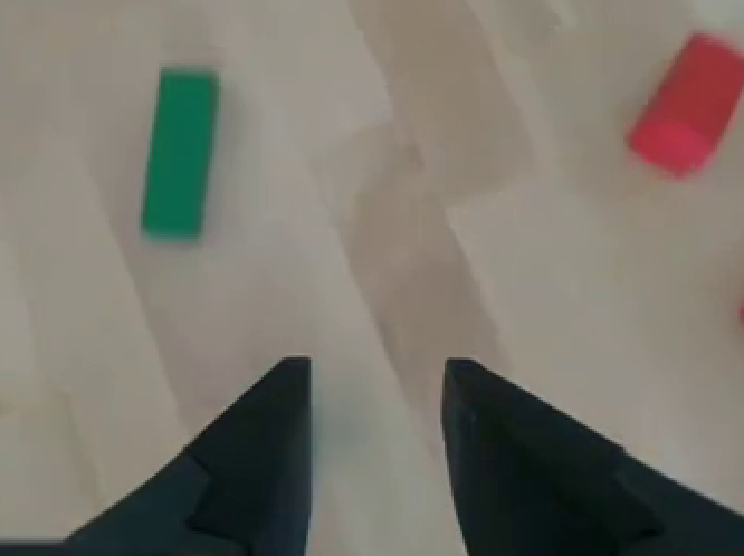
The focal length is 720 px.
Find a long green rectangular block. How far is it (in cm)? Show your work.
Pixel: (177, 152)
Edge pixels: (170, 241), (193, 68)
Span in pixels = sqrt((193 - 170)^2 + (241 - 68)^2) = 175 px
Physical span: about 8.0 cm
Distance from the camera = focal length * physical span / span in pixels = 720 * 8.0 / 175 = 32.9 cm
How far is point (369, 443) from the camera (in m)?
0.315
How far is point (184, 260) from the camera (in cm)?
33.0
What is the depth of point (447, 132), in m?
0.328
